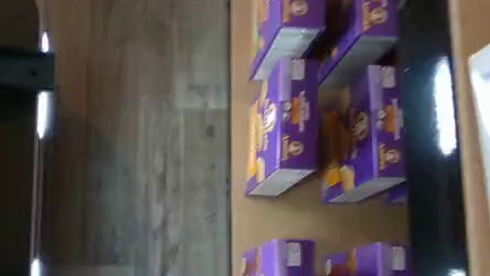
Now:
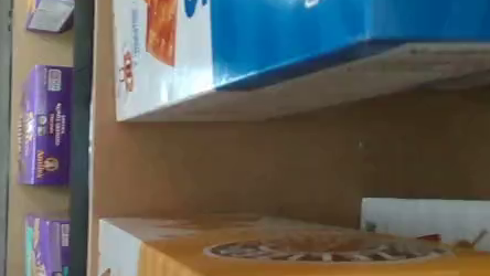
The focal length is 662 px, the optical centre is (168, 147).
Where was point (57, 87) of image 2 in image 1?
[297, 262]
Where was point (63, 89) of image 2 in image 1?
[302, 264]
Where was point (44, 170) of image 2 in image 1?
out of view
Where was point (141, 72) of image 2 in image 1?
out of view
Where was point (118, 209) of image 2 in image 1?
out of view
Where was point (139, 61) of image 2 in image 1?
out of view
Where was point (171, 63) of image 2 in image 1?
out of view
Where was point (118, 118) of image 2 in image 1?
out of view
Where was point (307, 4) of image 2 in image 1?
out of view
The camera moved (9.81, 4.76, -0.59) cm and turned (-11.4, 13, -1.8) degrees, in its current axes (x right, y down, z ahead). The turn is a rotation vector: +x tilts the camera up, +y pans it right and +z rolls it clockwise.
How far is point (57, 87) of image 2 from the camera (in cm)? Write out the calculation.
Match in image 1: (297, 262)
Lens distortion: small
With the camera's turn undone = (297, 262) rotated by (11.4, -13, 1.8) degrees = (142, 129)
Disparity in x = 142 - 57 = 85 px
Pixels from centre = 142 - 168 = -26 px
Depth = (focal length * move right - pixels from centre * move ahead) / disparity = (662 * 9.81 - (-26) * (-0.59)) / 85 = (6494.22 - 15.34) / 85 = 6478.88 / 85 = 76.2 cm
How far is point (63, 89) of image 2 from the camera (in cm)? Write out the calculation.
Match in image 1: (302, 264)
Lens distortion: small
With the camera's turn undone = (302, 264) rotated by (11.4, -13, 1.8) degrees = (147, 131)
Disparity in x = 147 - 63 = 84 px
Pixels from centre = 147 - 168 = -21 px
Depth = (focal length * move right - pixels from centre * move ahead) / disparity = (662 * 9.81 - (-21) * (-0.59)) / 84 = (6494.22 - 12.39) / 84 = 6481.83 / 84 = 77.2 cm
